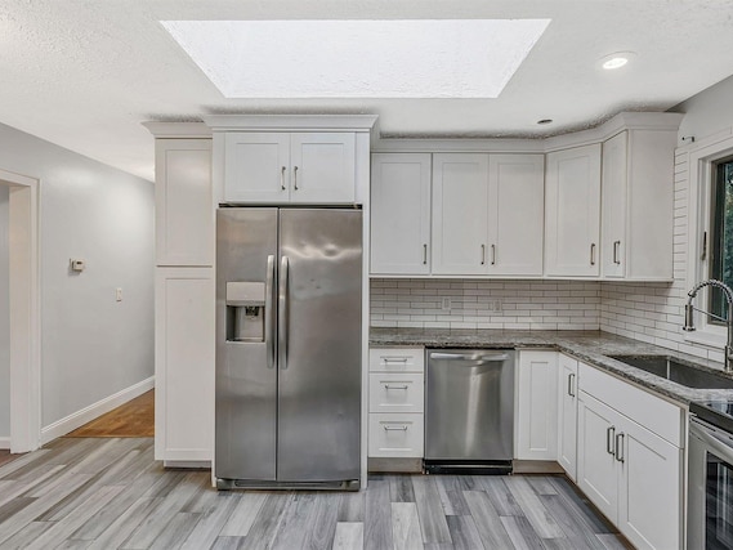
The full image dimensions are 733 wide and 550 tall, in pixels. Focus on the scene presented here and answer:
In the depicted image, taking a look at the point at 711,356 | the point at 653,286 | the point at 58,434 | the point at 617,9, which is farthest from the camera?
the point at 58,434

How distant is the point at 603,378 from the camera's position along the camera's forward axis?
2190 mm

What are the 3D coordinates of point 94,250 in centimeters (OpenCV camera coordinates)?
(-248, -22, 386)

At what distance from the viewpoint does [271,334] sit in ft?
8.27

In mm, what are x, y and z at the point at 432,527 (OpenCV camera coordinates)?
(359, 1377, 2248)

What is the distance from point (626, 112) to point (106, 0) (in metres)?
2.74

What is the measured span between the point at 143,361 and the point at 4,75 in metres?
3.23

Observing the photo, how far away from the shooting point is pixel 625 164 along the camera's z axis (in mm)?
2566

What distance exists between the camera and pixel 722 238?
7.51ft

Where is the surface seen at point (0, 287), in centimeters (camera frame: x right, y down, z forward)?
(-286, 10, 333)

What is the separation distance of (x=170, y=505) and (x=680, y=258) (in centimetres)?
341

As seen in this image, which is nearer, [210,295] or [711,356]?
[711,356]

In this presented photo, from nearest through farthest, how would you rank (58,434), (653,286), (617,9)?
(617,9), (653,286), (58,434)

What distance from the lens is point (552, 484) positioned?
268cm

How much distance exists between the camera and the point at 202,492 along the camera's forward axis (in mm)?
2627

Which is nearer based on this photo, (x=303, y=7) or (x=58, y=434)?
(x=303, y=7)

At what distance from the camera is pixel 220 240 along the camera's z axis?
2565 millimetres

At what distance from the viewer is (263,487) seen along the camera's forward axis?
8.68 ft

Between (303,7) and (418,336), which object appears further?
(418,336)

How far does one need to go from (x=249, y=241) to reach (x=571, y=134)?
7.60 feet

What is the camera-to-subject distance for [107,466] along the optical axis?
9.73 feet

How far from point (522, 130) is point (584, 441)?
208 cm

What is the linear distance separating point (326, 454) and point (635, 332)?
2275mm
